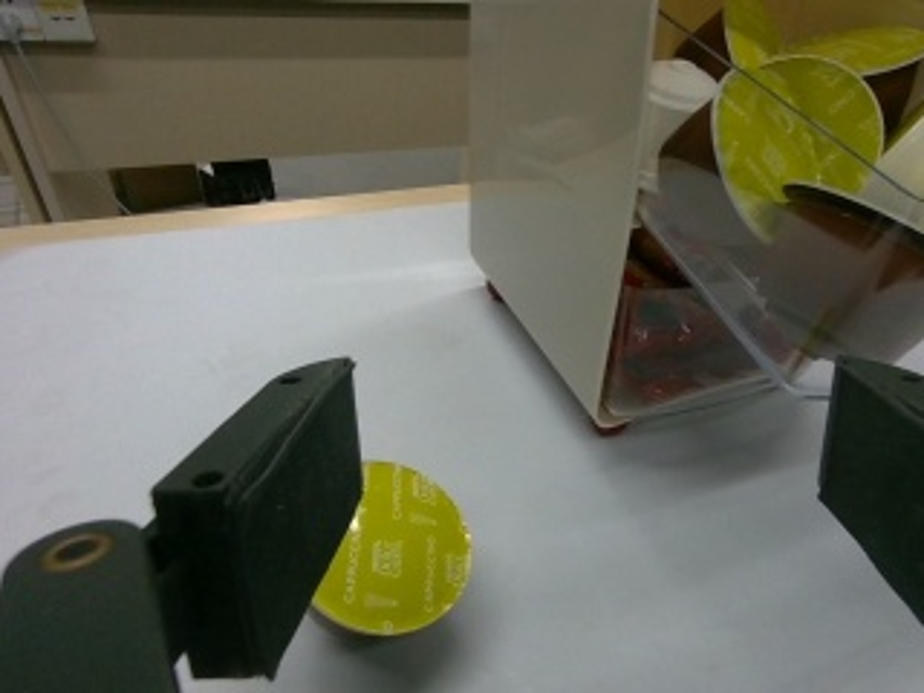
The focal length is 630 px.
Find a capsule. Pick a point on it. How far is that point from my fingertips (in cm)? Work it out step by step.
Where the fingertips would meet: pixel (596, 388), depth ≈ 11.4 cm
Capsule: pixel (402, 555), depth ≈ 17.6 cm
Ahead = object depth - fingertip depth = 17.6 - 11.4 = 6.2 cm
Right of the fingertips ≈ -4.9 cm
Down from the fingertips ≈ 5.1 cm
Distance = √(ahead² + right² + down²) = √(6.2² + (-4.9)² + 5.1²) = 9.4 cm
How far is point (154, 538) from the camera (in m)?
0.065
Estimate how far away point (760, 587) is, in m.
0.213
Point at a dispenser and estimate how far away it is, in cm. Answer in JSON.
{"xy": [552, 186], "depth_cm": 24.5}
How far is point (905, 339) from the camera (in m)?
0.149
